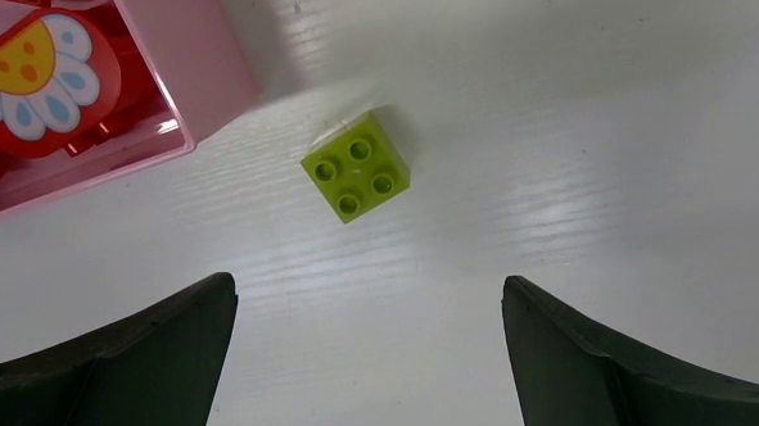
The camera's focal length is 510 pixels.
Would the red lego at (64, 82) get closer to the centre if the camera's view shifted right?
[A] yes
[B] no
B
In image coordinates where x increases rightward, what sign, negative or positive, does the horizontal displacement from the yellow-green brick at (356, 170) to the red lego at (64, 82) have?
[A] positive
[B] negative
B
